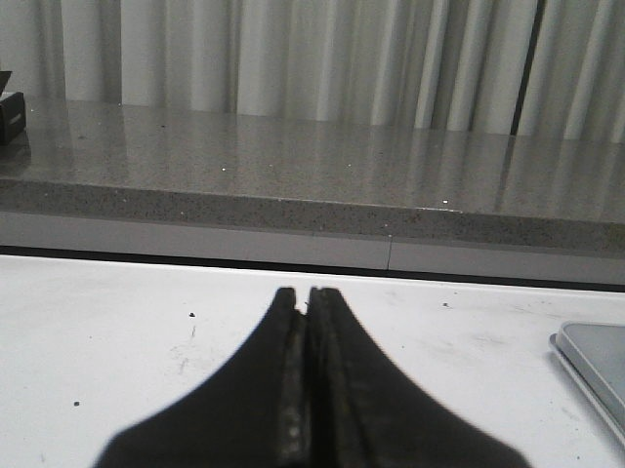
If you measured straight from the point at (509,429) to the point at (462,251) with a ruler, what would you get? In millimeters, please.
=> ~257 mm
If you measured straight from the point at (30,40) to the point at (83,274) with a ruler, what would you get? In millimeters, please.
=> ~717 mm
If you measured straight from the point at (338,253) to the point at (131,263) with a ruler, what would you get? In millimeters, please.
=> ~254 mm
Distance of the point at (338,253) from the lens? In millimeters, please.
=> Maybe 600 mm.
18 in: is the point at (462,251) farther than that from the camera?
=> Yes
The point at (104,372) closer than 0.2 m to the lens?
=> No
